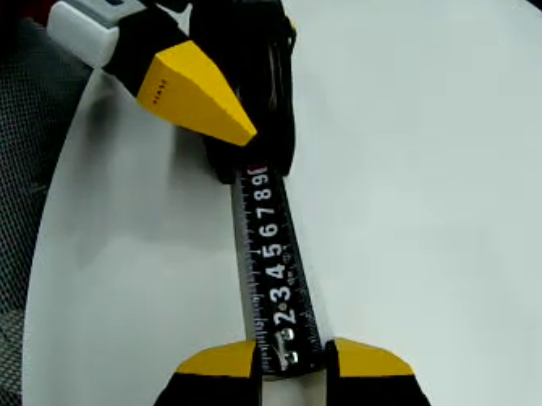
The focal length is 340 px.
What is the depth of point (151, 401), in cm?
11.1
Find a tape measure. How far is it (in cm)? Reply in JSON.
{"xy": [279, 309], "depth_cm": 11.6}
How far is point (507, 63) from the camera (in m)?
0.259
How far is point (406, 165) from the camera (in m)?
0.186
